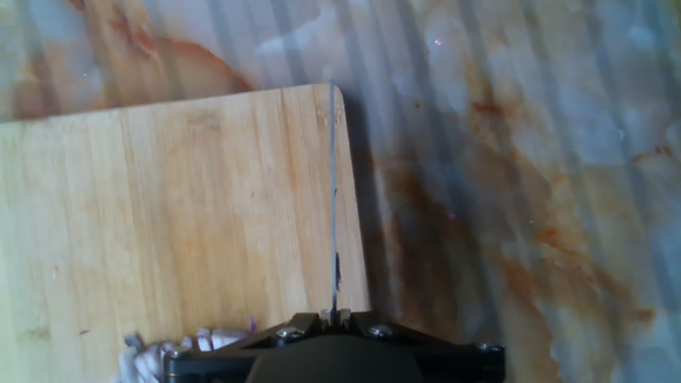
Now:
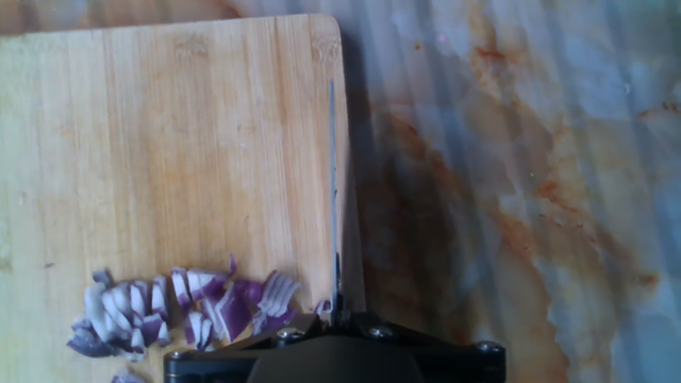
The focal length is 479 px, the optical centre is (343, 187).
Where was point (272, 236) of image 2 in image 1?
[288, 295]
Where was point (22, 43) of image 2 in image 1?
[45, 126]
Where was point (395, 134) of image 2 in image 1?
[399, 189]
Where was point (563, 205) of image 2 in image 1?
[562, 249]
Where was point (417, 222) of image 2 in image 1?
[424, 272]
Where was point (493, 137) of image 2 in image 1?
[492, 188]
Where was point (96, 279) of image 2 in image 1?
[128, 343]
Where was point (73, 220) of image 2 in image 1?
[104, 290]
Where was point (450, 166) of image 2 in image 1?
[453, 217]
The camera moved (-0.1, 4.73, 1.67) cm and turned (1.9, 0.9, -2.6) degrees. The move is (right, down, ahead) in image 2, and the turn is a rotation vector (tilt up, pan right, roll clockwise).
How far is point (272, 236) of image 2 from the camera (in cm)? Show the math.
Same point in image 1: (288, 295)
Lens distortion: small
With the camera's turn undone = (288, 295) rotated by (-1.9, -0.9, 2.6) degrees = (275, 309)
Disparity in y = 309 − 236 = 73 px
Pixels from centre = 309 − 187 = 122 px
Depth = (focal length × move down − pixels from centre × move ahead) ÷ disparity = (479 × 4.73 − 122 × 1.67) ÷ 73 = (2265.67 − 203.74) ÷ 73 = 2061.93 ÷ 73 = 28.2 cm
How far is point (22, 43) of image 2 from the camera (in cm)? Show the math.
Same point in image 1: (45, 126)
Lens distortion: small
With the camera's turn undone = (45, 126) rotated by (-1.9, -0.9, 2.6) degrees = (38, 128)
Disparity in y = 128 − 43 = 85 px
Pixels from centre = 128 − 187 = -59 px
Depth = (focal length × move down − pixels from centre × move ahead) ÷ disparity = (479 × 4.73 − (-59) × 1.67) ÷ 85 = (2265.67 − (-98.53)) ÷ 85 = 2364.2 ÷ 85 = 27.8 cm
